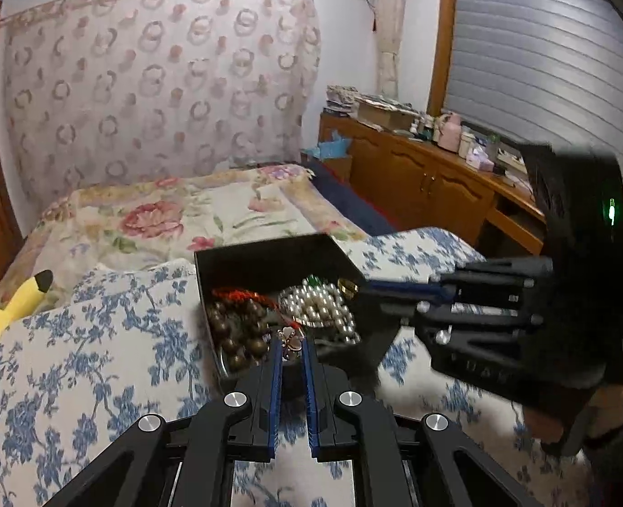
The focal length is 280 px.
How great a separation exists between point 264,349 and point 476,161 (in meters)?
1.490

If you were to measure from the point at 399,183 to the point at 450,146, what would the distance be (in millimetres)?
413

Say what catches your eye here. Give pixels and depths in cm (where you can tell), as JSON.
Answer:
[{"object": "small rose-gold trinket", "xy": [289, 335]}, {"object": "wooden cabinet", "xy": [433, 185], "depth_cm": 139.8}, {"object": "black box", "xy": [266, 245], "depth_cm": 25.2}]

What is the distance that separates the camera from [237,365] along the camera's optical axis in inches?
7.33

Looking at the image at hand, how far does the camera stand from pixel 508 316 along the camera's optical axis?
106 millimetres

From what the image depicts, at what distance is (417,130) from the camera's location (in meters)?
1.664

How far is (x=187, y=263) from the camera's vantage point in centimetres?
68.6

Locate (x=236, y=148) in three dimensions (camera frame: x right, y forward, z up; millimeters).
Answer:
(-549, 1936, 795)

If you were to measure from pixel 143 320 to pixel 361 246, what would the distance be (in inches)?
10.91

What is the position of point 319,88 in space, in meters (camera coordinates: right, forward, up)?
(0.087, 1.983, 1.345)

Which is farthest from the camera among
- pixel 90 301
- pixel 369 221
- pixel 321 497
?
pixel 369 221

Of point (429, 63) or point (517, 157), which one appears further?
point (429, 63)

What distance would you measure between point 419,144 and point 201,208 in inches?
49.27

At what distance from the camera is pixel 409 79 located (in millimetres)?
1738

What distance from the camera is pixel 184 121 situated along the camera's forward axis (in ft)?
5.350

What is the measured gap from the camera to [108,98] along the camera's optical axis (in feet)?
4.059

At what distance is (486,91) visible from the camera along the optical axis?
51.59 inches

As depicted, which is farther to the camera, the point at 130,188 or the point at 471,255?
the point at 130,188
